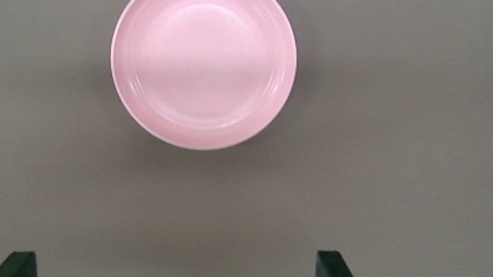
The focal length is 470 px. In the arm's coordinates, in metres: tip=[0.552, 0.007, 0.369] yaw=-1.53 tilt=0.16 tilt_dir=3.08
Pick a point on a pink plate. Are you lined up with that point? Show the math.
Pink plate: pixel (201, 44)
Going straight down, the gripper lands at: (203, 56)
Gap right in the image ≈ -0.001 m
Gap up in the image ≈ 0.013 m
Image right, in the arm's axes = (cos(yaw), sin(yaw)) = (cos(-1.53), sin(-1.53)) = (0.041, -0.999)
Image up, in the arm's axes = (-sin(yaw), cos(yaw)) = (0.999, 0.041)
Move = gap right · image right + gap up · image up = -0.001 · (0.041, -0.999) + 0.013 · (0.999, 0.041) = (0.013, 0.002) m
Goal = tip + move = (0.552, 0.007) + (0.013, 0.002) = (0.565, 0.009) m
Distance to move = √(0.013² + 0.002²) = 0.013 m
Lined up (within 0.02 m)? 0.013 < 0.02, so yes
